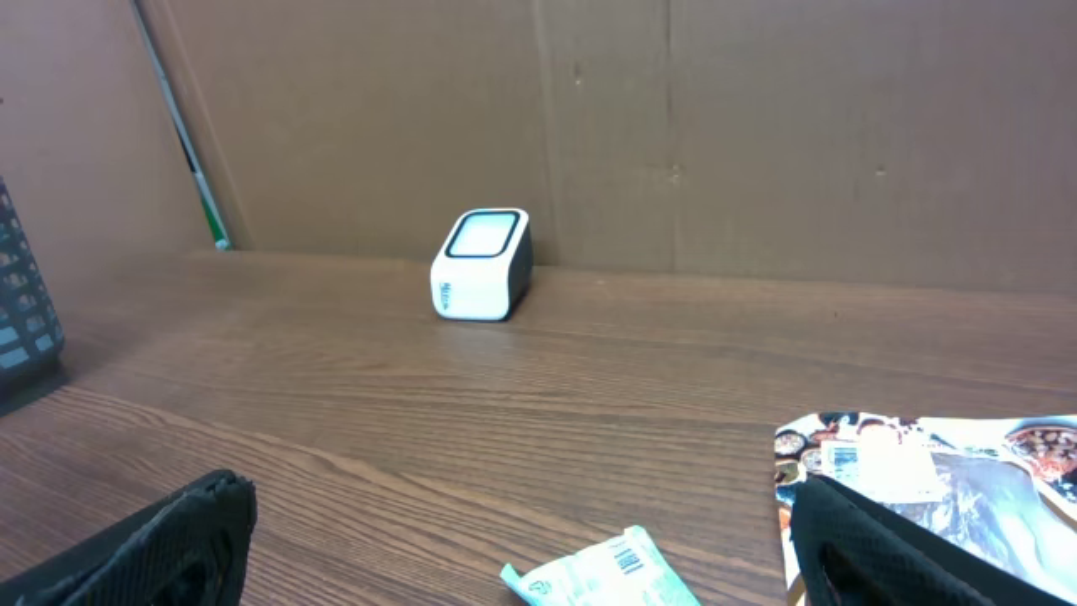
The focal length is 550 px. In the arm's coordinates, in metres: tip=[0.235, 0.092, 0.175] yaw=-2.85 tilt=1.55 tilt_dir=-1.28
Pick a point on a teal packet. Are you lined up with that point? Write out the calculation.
Teal packet: at (618, 573)
Where the gripper would land if it went straight down: below the image
Gap right in the image ≈ 0.021 m
Gap up in the image ≈ 0.112 m
Image right, in the arm's axes = (cos(yaw), sin(yaw)) = (cos(-2.85), sin(-2.85)) = (-0.958, -0.287)
Image up, in the arm's axes = (-sin(yaw), cos(yaw)) = (0.287, -0.958)
Move = gap right × image right + gap up × image up = 0.021 × (-0.958, -0.287) + 0.112 × (0.287, -0.958) = (0.012, -0.113) m
Goal = tip + move = (0.235, 0.092) + (0.012, -0.113) = (0.247, -0.021) m
Distance to move = √(0.012² + (-0.113)²) = 0.114 m
Lined up (within 0.02 m)? 0.114 ≥ 0.02, so no
